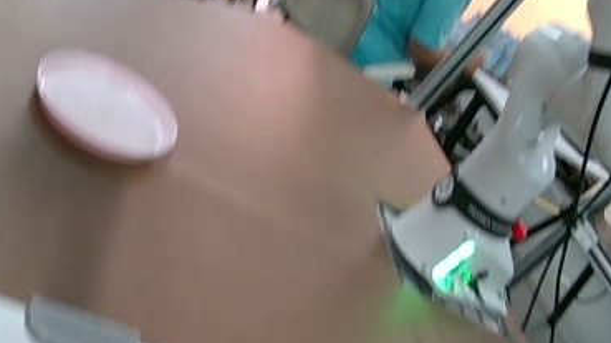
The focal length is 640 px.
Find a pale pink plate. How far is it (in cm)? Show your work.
Position in the image: (96, 98)
Edge pixels: (36, 73), (174, 142)
Size in pixels = sqrt((174 - 36)^2 + (142 - 73)^2) = 154 px
Physical size: about 18.9 cm
Depth = focal length * physical size / size in pixels = 640 * 18.9 / 154 = 78.5 cm
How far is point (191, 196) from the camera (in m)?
0.802
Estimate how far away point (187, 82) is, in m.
1.030
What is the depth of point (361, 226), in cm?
100.5
